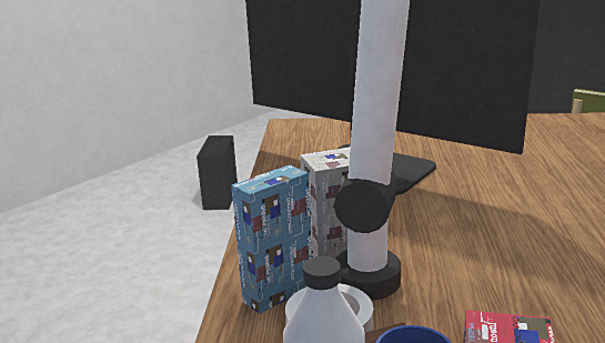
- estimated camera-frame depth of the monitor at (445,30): 1.03 metres
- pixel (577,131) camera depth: 1.38 metres
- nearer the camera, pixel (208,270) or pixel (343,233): Pixel (343,233)
